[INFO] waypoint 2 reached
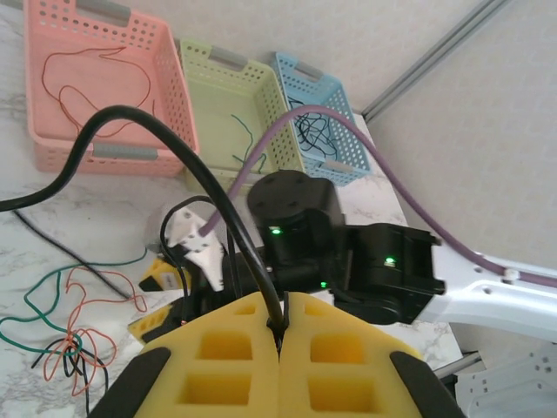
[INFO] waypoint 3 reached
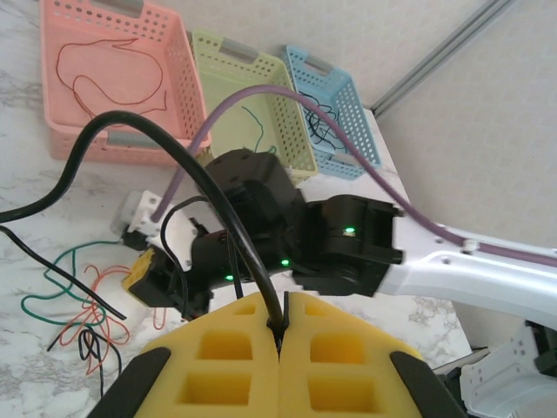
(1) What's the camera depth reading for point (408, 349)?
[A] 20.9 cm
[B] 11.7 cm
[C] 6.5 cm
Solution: C
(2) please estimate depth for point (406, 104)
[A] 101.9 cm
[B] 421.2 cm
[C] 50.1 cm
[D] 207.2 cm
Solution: A
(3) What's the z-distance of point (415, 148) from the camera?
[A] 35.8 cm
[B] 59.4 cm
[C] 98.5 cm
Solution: C
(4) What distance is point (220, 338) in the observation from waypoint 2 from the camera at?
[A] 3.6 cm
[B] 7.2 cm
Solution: B
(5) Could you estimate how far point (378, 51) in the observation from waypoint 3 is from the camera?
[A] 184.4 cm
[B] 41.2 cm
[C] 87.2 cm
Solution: C
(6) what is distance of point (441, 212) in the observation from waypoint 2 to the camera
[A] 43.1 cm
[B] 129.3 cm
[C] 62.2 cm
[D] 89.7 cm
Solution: D
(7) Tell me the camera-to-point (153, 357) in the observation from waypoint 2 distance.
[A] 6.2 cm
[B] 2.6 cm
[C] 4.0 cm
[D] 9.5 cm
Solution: A
